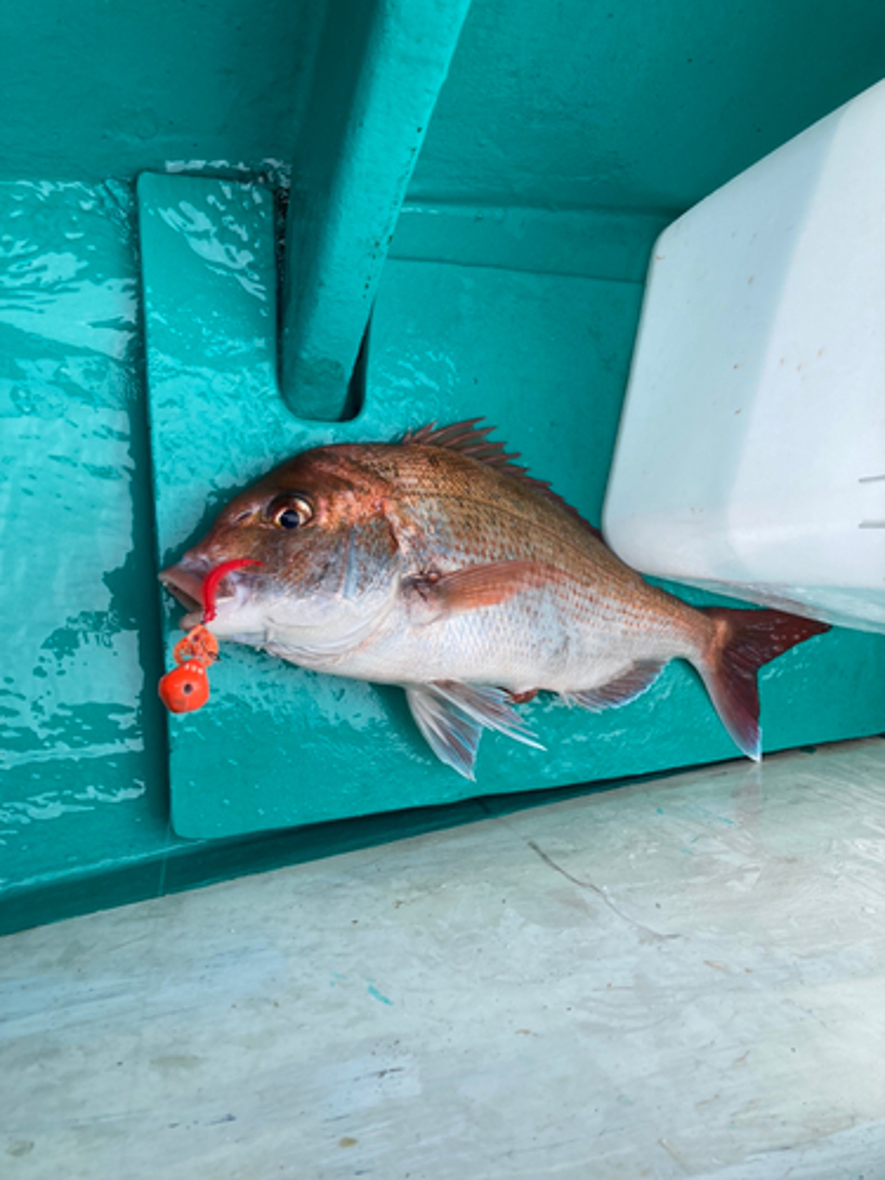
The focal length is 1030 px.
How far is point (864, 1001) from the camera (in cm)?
65.2
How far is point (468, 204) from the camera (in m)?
0.80
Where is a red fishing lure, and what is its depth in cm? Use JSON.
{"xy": [197, 650], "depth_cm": 65.5}
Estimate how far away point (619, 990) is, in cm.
64.8
